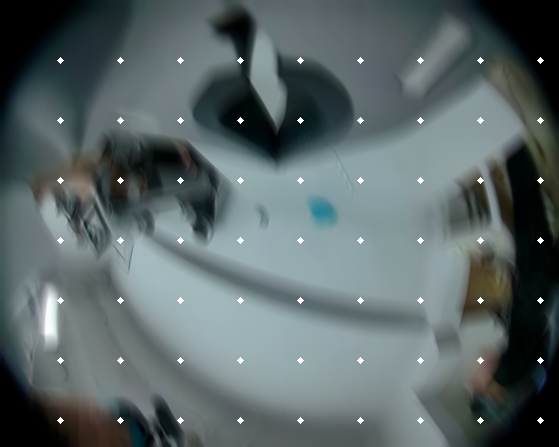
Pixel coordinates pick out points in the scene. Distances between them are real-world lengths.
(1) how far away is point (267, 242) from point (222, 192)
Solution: around 83 cm
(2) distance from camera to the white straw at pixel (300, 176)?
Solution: around 51 cm
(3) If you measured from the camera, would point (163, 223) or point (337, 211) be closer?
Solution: point (337, 211)
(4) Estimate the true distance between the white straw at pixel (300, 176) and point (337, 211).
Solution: around 38 cm
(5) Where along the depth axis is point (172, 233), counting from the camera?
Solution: around 155 cm
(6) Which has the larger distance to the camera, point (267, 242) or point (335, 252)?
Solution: point (267, 242)
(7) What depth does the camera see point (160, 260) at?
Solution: around 132 cm
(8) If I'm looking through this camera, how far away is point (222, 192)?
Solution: around 147 cm
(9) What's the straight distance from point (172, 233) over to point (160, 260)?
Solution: around 41 cm
